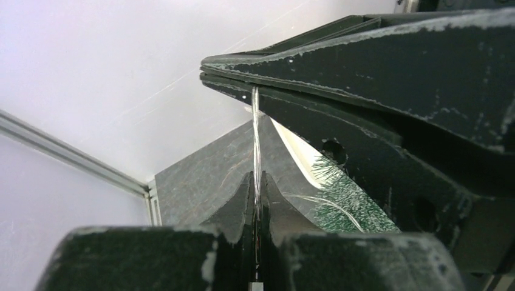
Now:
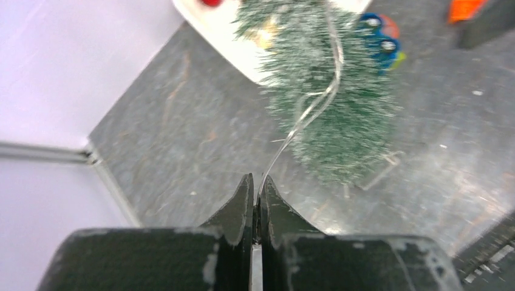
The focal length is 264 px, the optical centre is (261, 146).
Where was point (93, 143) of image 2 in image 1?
[156, 182]
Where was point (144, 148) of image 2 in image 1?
[196, 202]
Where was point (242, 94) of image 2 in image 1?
[293, 184]
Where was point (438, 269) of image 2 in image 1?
on the gripper
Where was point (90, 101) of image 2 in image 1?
[170, 150]
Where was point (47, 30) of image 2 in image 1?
[170, 98]
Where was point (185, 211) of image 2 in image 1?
hidden
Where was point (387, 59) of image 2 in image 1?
hidden
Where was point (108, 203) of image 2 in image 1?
hidden
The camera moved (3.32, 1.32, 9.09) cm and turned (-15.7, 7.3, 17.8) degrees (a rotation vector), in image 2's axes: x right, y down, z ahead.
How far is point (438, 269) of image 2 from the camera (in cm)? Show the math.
In image 1: it moves with the camera, so can't triangulate
Depth ≈ 3.0 cm
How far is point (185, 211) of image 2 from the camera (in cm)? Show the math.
In image 1: hidden, so can't triangulate
Depth ≈ 55.5 cm
